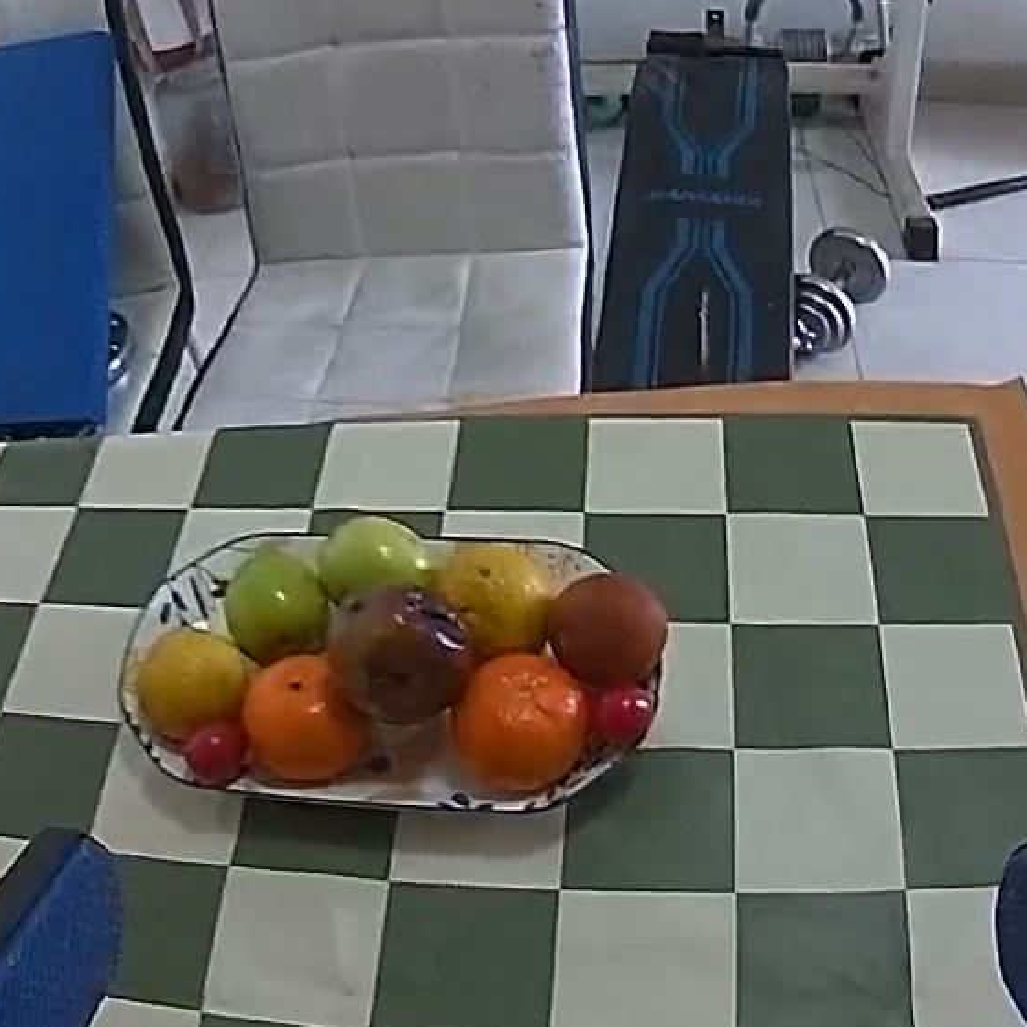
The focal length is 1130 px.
In reality, the bruised dark fruit @ 404,657 is 0.061 m wide.
A straight line from the bruised dark fruit @ 404,657 to the patterned plate @ 395,782 would be 0.080 m long.
The bruised dark fruit @ 404,657 appears at a camera distance of 0.489 m.
